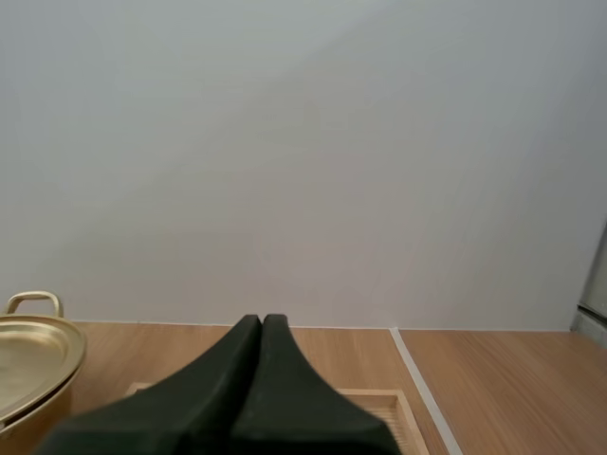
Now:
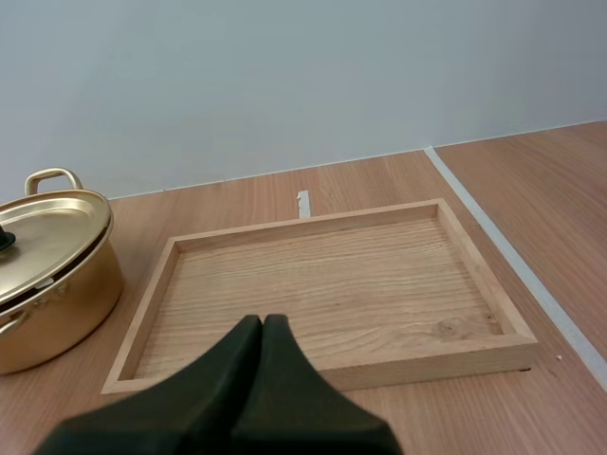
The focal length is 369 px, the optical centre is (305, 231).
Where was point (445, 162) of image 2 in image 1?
[407, 347]
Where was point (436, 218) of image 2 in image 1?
[394, 409]
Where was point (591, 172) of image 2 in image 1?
[534, 383]
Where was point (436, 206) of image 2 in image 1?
[395, 397]
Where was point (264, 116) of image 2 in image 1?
[251, 275]
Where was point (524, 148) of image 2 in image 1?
[477, 346]
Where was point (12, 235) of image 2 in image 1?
out of view
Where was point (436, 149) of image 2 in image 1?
[401, 331]
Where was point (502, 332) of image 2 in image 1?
out of view
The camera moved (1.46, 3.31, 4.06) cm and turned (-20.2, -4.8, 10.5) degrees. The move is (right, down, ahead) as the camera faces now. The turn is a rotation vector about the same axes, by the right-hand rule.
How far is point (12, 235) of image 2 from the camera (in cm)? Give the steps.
Match in image 1: out of view, so can't triangulate
Depth ≈ 29.2 cm
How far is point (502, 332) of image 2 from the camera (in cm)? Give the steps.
Match in image 1: out of view, so can't triangulate
Depth ≈ 23.1 cm
